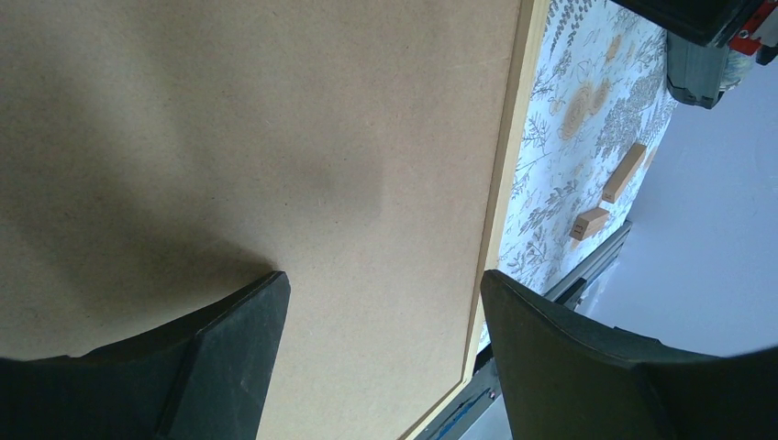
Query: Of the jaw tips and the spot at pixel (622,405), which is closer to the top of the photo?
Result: The jaw tips.
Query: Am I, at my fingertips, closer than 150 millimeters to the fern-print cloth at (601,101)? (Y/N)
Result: N.
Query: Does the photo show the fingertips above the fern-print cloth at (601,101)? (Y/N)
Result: N.
